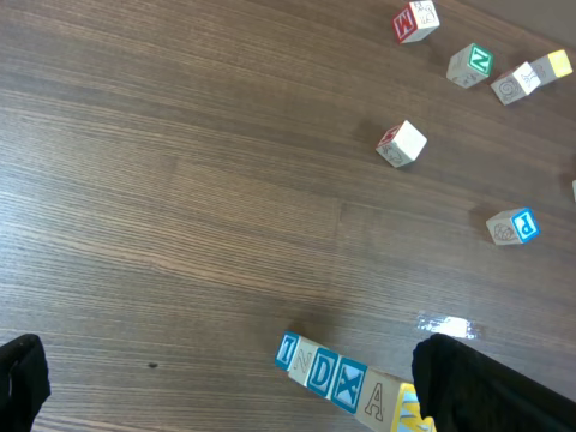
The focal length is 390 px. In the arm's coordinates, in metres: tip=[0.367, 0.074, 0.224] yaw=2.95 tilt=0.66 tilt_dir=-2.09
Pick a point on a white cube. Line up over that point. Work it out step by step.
White cube: at (402, 143)
Where the gripper would land: (164, 302)
Gap right in the picture ≈ 0.216 m
Gap up in the picture ≈ 0.151 m
Picture right, in the arm's axes = (cos(yaw), sin(yaw)) = (cos(2.95), sin(2.95)) = (-0.982, 0.190)
Picture up, in the arm's axes = (-sin(yaw), cos(yaw)) = (-0.190, -0.982)
Move = gap right × picture right + gap up × picture up = 0.216 × (-0.982, 0.190) + 0.151 × (-0.190, -0.982) = (-0.241, -0.107) m
New position = tip + move = (0.367, 0.074) + (-0.241, -0.107) = (0.126, -0.033) m
Distance to move = √((-0.241)² + (-0.107)²) = 0.264 m
Lined up before the move (within 0.02 m)? 0.264 ≥ 0.02, so no
